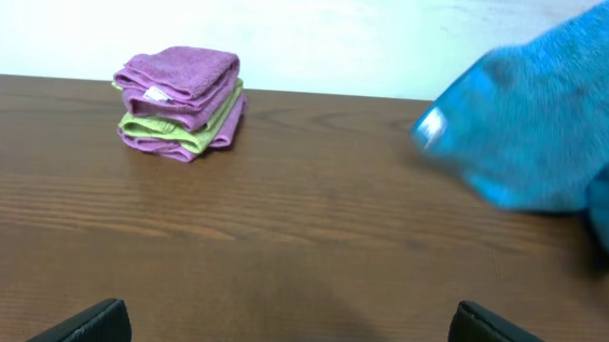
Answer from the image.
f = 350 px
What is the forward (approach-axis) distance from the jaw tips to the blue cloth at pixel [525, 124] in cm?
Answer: 24.1 cm
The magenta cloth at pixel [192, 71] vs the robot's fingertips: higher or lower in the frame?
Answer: higher
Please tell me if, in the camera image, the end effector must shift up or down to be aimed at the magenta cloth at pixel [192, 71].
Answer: up
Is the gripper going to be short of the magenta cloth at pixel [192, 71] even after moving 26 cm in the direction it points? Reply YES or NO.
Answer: YES
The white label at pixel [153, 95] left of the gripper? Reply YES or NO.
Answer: YES
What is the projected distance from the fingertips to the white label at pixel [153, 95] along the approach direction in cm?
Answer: 29.4 cm
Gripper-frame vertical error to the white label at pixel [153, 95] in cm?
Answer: up by 0.6 cm
